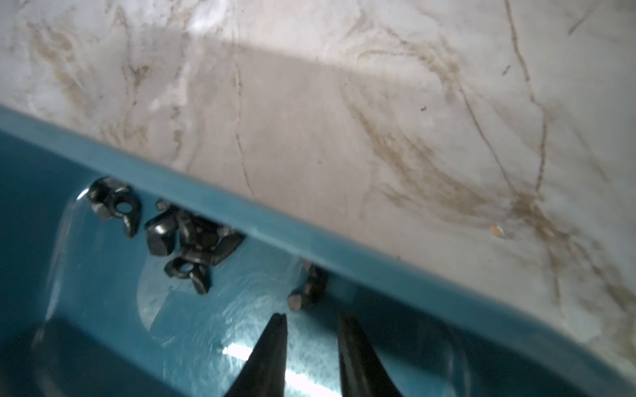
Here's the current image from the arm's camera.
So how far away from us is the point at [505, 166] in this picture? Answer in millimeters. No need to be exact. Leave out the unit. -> 93
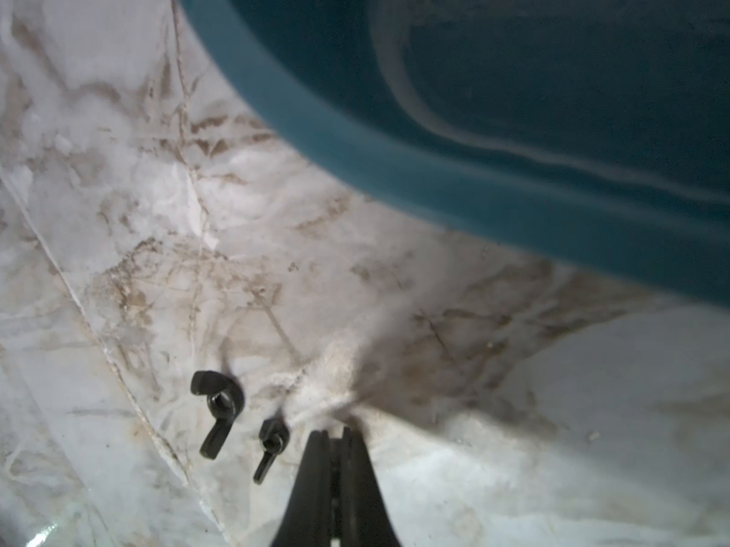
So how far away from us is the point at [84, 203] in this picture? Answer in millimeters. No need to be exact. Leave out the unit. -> 127
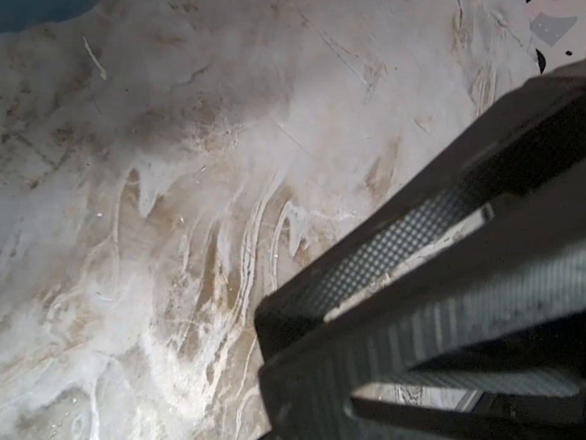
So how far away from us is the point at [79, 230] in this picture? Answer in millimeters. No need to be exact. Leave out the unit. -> 166
